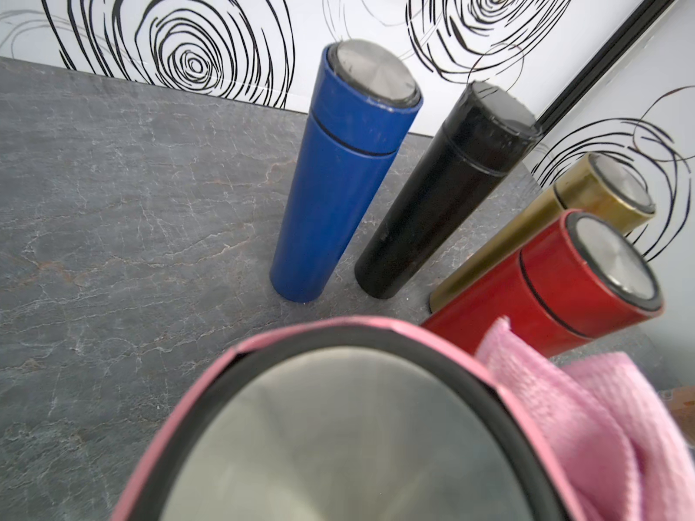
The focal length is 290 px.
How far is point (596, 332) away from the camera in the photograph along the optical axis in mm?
154

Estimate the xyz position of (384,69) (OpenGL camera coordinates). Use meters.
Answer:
(0.021, 0.104, -0.170)

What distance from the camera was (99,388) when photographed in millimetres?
225

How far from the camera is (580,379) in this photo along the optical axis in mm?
110

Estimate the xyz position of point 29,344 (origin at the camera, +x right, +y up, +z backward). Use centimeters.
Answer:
(-24.8, -6.1, -22.4)

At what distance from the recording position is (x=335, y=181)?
0.635 ft

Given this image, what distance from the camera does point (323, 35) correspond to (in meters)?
0.471

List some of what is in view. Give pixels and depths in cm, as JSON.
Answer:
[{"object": "red thermos", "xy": [564, 289], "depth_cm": 15.0}]

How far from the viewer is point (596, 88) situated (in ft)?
2.102

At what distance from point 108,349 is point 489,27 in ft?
2.307

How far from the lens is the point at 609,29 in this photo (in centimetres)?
57.8

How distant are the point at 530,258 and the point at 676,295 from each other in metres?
0.623

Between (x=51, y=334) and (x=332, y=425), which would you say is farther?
(x=51, y=334)

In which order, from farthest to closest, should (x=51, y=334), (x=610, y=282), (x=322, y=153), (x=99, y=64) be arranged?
(x=99, y=64), (x=51, y=334), (x=322, y=153), (x=610, y=282)

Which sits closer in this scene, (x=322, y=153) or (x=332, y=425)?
(x=332, y=425)

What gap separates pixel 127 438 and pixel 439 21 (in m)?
0.661

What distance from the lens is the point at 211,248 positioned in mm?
320

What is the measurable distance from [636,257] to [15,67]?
2.087 feet
